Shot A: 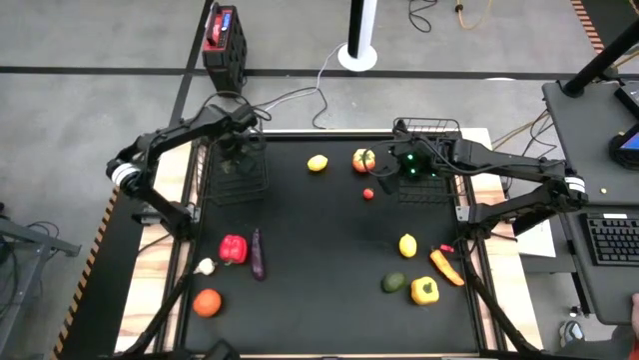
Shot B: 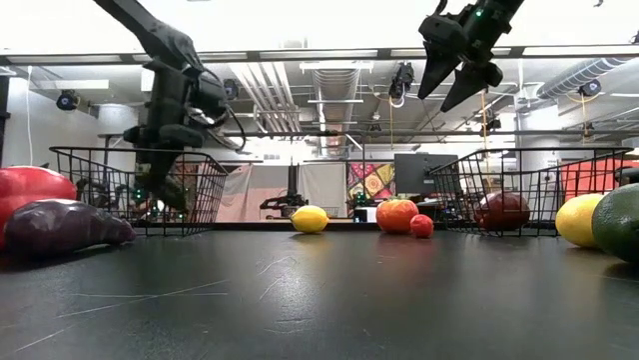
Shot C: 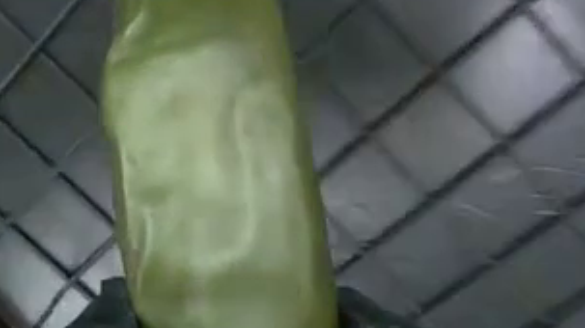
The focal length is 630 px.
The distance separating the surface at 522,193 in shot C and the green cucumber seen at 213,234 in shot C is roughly 12.9cm.
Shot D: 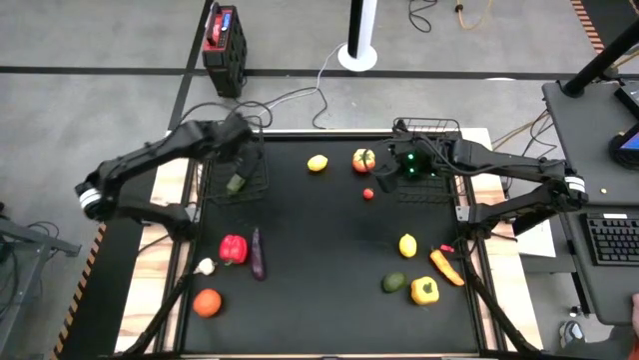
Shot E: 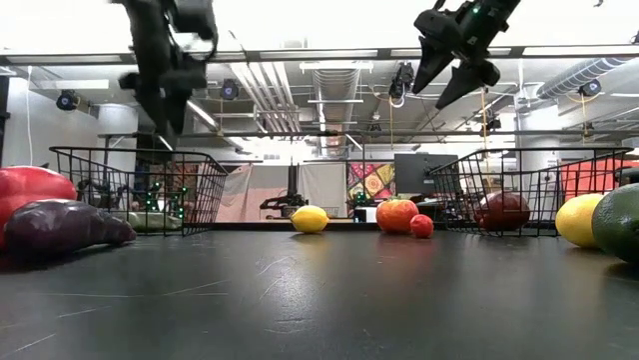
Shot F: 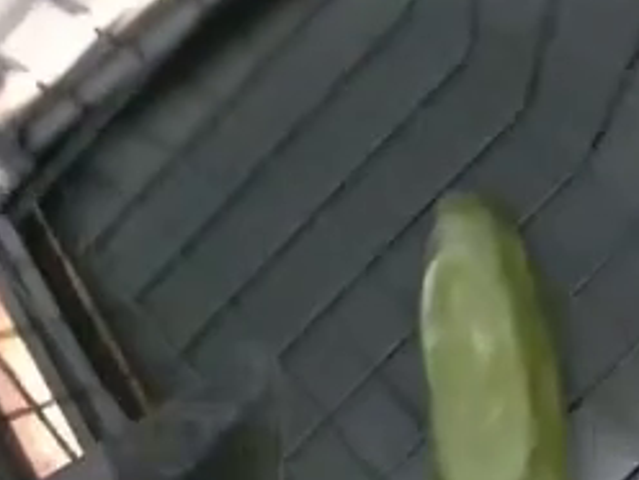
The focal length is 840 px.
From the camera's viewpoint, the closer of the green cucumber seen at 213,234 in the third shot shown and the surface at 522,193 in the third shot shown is the green cucumber seen at 213,234 in the third shot shown.
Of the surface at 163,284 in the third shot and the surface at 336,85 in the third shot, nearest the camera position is the surface at 163,284 in the third shot.
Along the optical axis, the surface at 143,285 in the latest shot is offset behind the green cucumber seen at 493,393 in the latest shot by 7.9cm.
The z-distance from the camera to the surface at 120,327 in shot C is 8.2cm.
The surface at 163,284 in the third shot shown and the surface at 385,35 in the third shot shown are 11.2cm apart.
